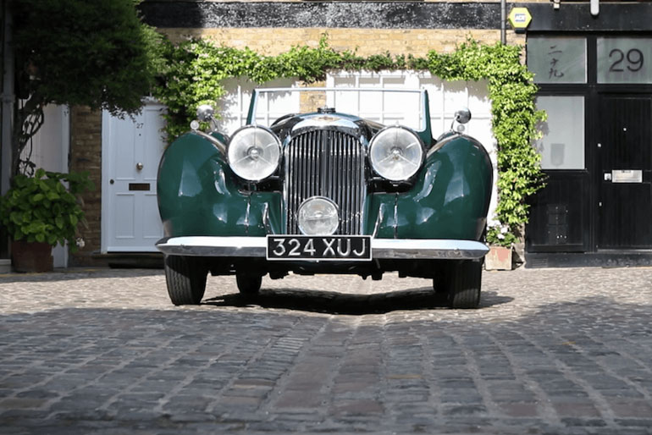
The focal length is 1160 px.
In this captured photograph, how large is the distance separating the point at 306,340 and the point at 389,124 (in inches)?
80.7

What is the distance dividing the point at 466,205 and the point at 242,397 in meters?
3.59

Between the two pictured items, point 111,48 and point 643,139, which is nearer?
point 111,48

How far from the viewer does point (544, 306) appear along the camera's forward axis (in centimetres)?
826

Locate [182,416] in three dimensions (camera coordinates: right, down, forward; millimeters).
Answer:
(-460, 639, 3707)

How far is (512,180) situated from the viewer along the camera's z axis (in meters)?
15.9

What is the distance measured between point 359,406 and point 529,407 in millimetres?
567

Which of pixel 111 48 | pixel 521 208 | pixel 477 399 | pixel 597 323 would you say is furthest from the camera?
pixel 521 208

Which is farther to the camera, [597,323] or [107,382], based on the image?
[597,323]

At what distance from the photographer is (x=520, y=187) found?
15.9m

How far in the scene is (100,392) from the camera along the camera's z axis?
13.5 ft

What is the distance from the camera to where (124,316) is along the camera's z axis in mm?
7062

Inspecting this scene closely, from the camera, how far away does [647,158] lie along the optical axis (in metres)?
16.1

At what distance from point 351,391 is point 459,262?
3496 mm

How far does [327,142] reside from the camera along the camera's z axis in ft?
24.3

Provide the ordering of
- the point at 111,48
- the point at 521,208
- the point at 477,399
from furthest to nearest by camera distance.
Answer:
the point at 521,208 > the point at 111,48 > the point at 477,399

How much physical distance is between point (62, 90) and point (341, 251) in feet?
24.4

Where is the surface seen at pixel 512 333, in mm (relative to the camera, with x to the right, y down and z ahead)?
(992, 619, 6152)

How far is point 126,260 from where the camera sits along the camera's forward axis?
15.8m

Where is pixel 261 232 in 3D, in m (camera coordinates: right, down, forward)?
(-0.41, 0.09, 7.39)

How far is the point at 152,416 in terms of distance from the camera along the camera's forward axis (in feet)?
12.1

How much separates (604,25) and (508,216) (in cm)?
298
